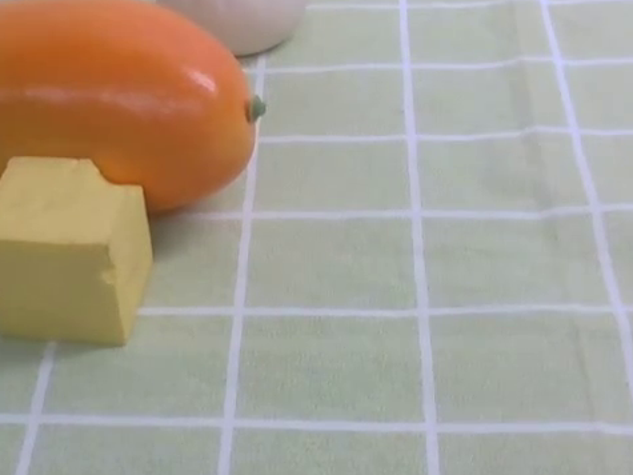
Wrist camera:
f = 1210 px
> Depth of the spot at (53, 131) from the viewer in centimeters? Format: JSON
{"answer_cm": 31.6}
> Give me the direct distance from the spot at (291, 106) to the spot at (53, 131). Measure in centimeters. Format: JSON
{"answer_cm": 10.2}
> what depth is the spot at (223, 364) at
Measure in centimeters. Format: JSON
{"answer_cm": 30.7}
> how far away is the spot at (116, 346) from the camera in this shot
Measure in centimeters. Format: JSON
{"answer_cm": 31.2}
> Kindly provide the distance between the spot at (223, 364) and the spot at (509, 288). Measure in centimeters. Format: JSON
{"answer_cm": 7.9}
> Need depth of the spot at (75, 275) from the camera. Measure in centimeters. Format: JSON
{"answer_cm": 29.7}
